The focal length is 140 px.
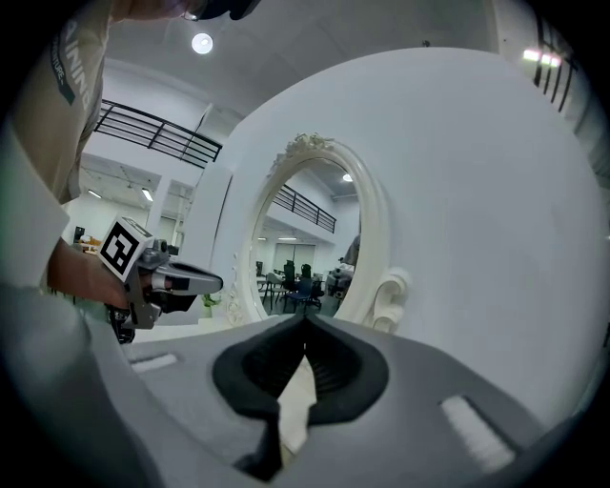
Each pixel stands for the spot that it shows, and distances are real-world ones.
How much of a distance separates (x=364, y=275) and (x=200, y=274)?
0.944 feet

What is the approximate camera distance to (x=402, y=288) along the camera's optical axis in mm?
209

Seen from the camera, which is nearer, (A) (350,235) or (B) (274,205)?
(A) (350,235)

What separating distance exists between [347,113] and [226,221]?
986 mm

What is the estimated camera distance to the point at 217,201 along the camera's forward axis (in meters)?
1.136

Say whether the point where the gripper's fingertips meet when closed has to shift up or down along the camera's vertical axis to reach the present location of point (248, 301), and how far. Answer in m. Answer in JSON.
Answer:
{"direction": "down", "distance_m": 0.166}

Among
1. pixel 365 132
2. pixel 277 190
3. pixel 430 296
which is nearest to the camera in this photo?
pixel 430 296

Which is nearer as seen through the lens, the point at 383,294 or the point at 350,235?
the point at 383,294

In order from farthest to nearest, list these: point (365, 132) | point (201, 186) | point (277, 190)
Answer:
point (201, 186)
point (277, 190)
point (365, 132)

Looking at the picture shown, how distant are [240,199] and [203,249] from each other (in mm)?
579

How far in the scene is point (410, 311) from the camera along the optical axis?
20.9 cm

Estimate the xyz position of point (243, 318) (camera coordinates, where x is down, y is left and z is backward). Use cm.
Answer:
(29.8, 25.0, -50.1)

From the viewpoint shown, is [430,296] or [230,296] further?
[230,296]

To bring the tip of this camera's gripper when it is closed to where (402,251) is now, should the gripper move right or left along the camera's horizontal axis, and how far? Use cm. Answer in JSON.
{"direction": "right", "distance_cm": 18.5}

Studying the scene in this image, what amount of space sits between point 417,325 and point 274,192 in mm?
614

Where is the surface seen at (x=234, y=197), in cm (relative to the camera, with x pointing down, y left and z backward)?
(-33.5, 52.7, -96.0)

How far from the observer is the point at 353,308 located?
0.257 meters

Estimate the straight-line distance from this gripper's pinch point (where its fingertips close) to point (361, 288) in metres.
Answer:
0.188

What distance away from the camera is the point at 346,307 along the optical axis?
0.269 m

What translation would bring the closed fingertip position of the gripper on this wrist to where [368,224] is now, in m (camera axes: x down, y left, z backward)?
(-0.091, -0.129, -0.164)

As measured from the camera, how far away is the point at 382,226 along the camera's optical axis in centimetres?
24.8

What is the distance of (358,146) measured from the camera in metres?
0.331

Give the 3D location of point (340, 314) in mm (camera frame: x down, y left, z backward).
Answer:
(146, -70, -274)

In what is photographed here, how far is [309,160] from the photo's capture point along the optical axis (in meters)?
0.459

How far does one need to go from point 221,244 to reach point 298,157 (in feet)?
2.707

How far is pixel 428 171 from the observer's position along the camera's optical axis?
0.730ft

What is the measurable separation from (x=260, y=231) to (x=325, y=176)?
0.349m
